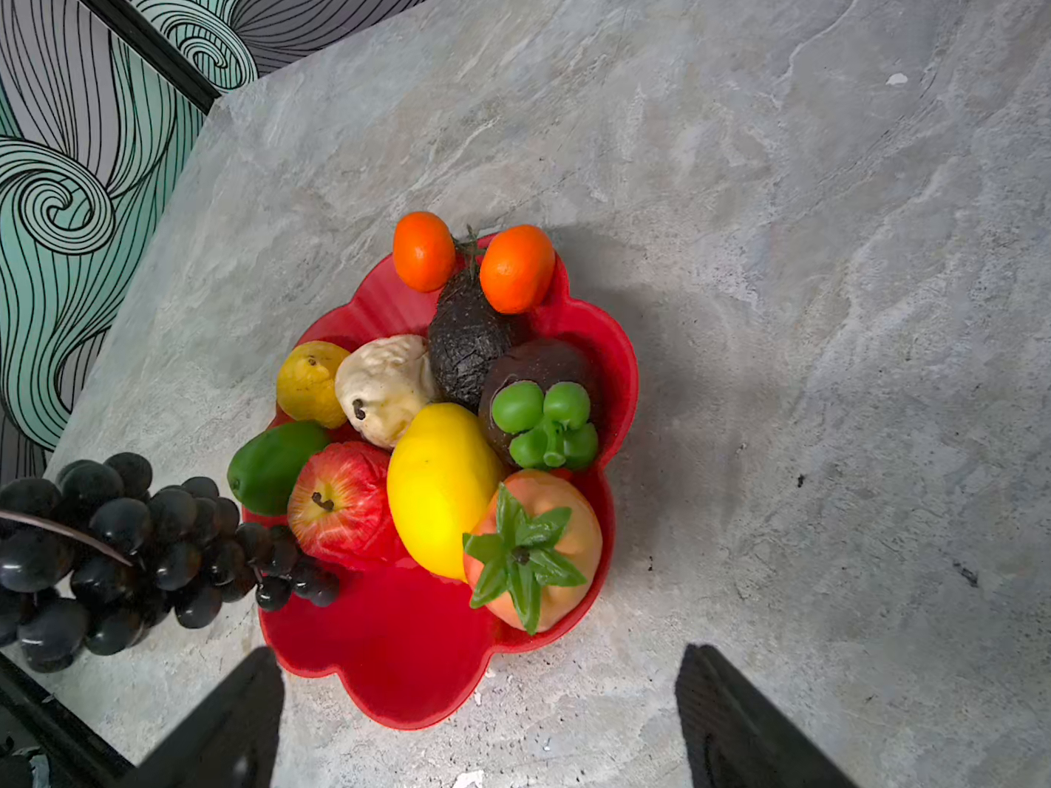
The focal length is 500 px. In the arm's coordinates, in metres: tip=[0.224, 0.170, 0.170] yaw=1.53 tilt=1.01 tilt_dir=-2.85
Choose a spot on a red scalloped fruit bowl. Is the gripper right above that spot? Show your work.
Red scalloped fruit bowl: pixel (400, 637)
Where the gripper would land: (643, 668)
Gap right in the image ≈ -0.120 m
Gap up in the image ≈ 0.013 m
Image right, in the arm's axes = (cos(yaw), sin(yaw)) = (cos(1.53), sin(1.53)) = (0.041, 0.999)
Image up, in the arm's axes = (-sin(yaw), cos(yaw)) = (-0.999, 0.041)
Move = gap right × image right + gap up × image up = -0.120 × (0.041, 0.999) + 0.013 × (-0.999, 0.041) = (-0.018, -0.119) m
Goal = tip + move = (0.224, 0.170) + (-0.018, -0.119) = (0.206, 0.051) m
Length of the move = √((-0.018)² + (-0.119)²) = 0.120 m
Lined up (within 0.02 m)? 0.120 ≥ 0.02, so no
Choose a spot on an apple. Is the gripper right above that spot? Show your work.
Apple: pixel (341, 520)
Where the gripper would land: (643, 668)
Gap right in the image ≈ -0.135 m
Gap up in the image ≈ 0.065 m
Image right, in the arm's axes = (cos(yaw), sin(yaw)) = (cos(1.53), sin(1.53)) = (0.041, 0.999)
Image up, in the arm's axes = (-sin(yaw), cos(yaw)) = (-0.999, 0.041)
Move = gap right × image right + gap up × image up = -0.135 × (0.041, 0.999) + 0.065 × (-0.999, 0.041) = (-0.070, -0.132) m
Goal = tip + move = (0.224, 0.170) + (-0.070, -0.132) = (0.154, 0.038) m
Length of the move = √((-0.070)² + (-0.132)²) = 0.149 m
Lined up (within 0.02 m)? 0.149 ≥ 0.02, so no
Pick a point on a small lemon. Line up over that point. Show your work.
Small lemon: pixel (307, 400)
Where the gripper would land: (643, 668)
Gap right in the image ≈ -0.178 m
Gap up in the image ≈ 0.141 m
Image right, in the arm's axes = (cos(yaw), sin(yaw)) = (cos(1.53), sin(1.53)) = (0.041, 0.999)
Image up, in the arm's axes = (-sin(yaw), cos(yaw)) = (-0.999, 0.041)
Move = gap right × image right + gap up × image up = -0.178 × (0.041, 0.999) + 0.141 × (-0.999, 0.041) = (-0.148, -0.172) m
Goal = tip + move = (0.224, 0.170) + (-0.148, -0.172) = (0.076, -0.002) m
Length of the move = √((-0.148)² + (-0.172)²) = 0.227 m
Lined up already (within 0.02 m)? 0.227 ≥ 0.02, so no
